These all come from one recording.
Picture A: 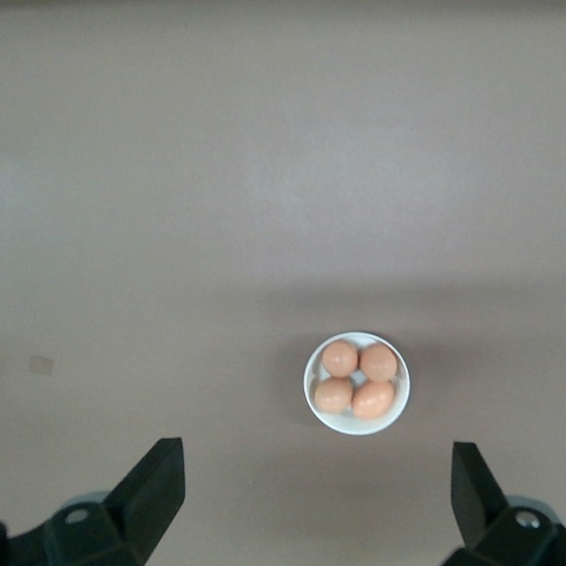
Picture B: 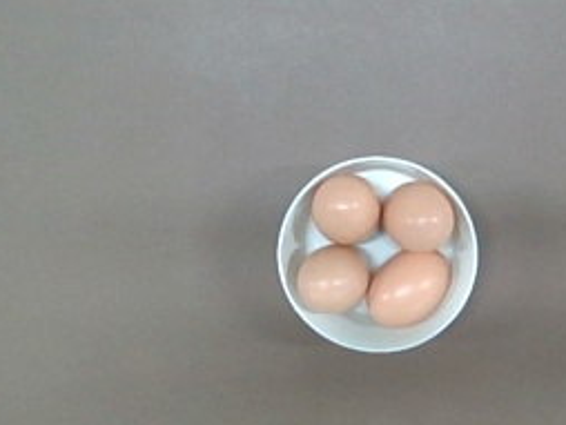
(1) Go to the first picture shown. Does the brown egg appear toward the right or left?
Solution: right
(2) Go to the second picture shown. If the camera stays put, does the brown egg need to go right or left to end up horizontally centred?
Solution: left
